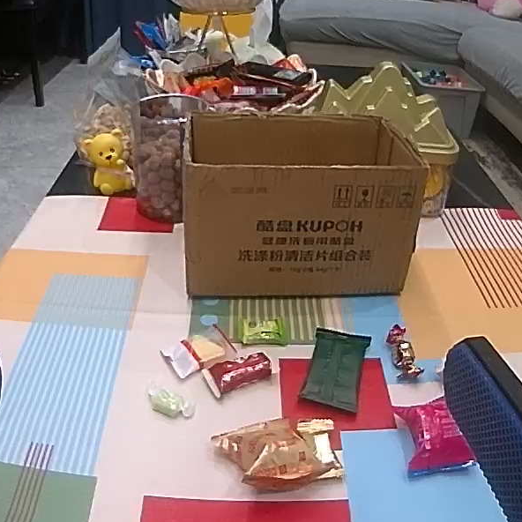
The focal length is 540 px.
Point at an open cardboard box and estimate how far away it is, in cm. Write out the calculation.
Position in the image: (304, 227)
Edge pixels: (182, 205), (422, 205)
Size in the image = 422 - 182 = 240 px
Actual size ≈ 23.4 cm
Depth = focal length × actual size / size in the image = 540 × 23.4 / 240 = 52.6 cm
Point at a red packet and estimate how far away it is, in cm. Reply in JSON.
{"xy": [235, 373], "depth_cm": 44.6}
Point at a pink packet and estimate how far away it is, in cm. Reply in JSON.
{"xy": [434, 436], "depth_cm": 36.5}
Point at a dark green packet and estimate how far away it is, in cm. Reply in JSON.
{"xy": [337, 369], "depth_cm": 45.8}
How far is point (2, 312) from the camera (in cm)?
52.9
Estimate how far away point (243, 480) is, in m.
0.332
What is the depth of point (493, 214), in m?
0.713
